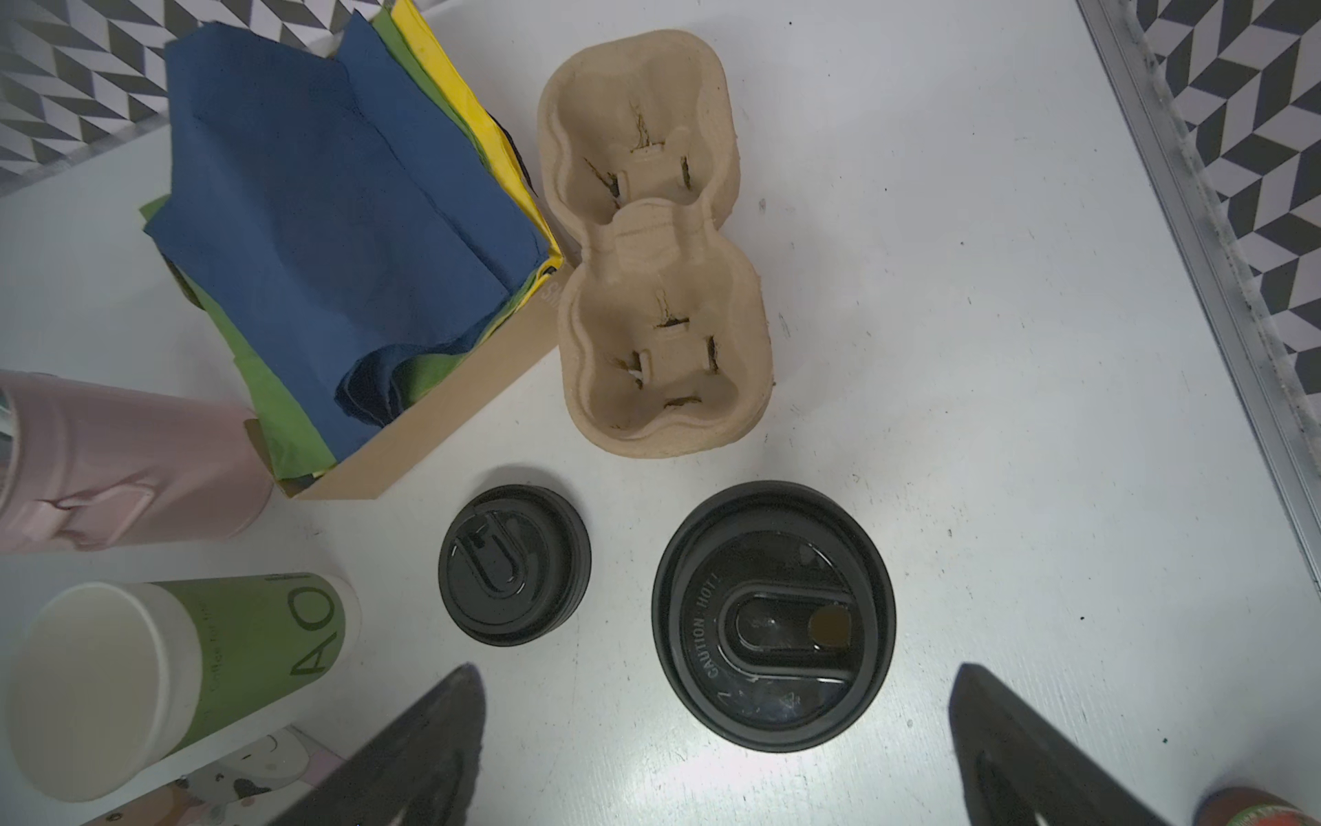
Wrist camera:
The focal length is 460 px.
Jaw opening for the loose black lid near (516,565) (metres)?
approximately 0.087 m
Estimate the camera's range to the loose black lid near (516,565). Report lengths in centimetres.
approximately 26.5 cm
